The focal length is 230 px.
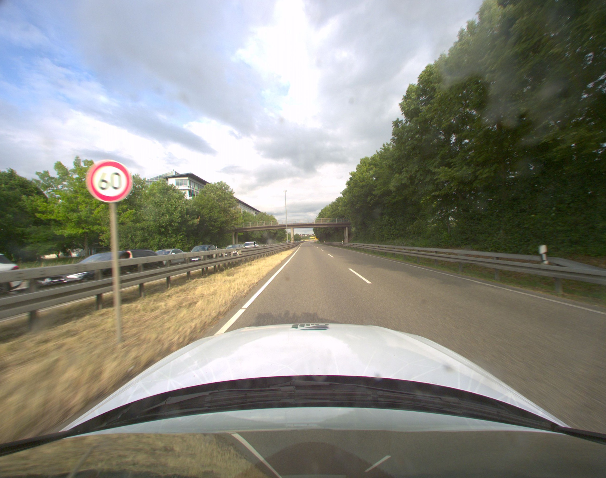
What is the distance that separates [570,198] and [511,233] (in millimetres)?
2911

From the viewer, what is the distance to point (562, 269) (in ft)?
19.3

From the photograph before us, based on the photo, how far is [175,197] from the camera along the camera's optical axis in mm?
32135

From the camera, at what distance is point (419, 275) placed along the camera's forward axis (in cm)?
919

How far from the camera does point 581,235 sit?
9.31 meters

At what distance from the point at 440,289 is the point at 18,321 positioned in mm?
9850

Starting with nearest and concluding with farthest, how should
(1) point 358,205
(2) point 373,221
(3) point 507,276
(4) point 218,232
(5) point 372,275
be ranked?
(5) point 372,275, (3) point 507,276, (1) point 358,205, (2) point 373,221, (4) point 218,232

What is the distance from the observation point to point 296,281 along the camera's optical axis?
835 centimetres

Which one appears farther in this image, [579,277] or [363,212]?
[363,212]

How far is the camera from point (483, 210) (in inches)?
506

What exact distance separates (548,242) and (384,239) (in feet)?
72.6

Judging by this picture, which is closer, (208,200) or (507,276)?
(507,276)

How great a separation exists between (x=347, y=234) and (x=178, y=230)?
37417 millimetres

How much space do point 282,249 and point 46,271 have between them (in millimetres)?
26416

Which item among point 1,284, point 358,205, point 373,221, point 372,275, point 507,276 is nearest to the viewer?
point 1,284

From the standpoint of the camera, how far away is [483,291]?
619 cm

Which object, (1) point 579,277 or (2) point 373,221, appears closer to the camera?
(1) point 579,277

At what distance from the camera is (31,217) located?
1207 inches

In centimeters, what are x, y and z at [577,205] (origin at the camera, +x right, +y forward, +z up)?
(1044, 876, 124)

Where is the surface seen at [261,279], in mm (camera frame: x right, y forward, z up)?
(-1765, 8856, -1630)

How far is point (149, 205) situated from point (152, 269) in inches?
1120

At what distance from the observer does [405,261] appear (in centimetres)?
1494

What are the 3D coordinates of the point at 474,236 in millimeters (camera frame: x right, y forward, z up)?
(10093, 13720, 58)
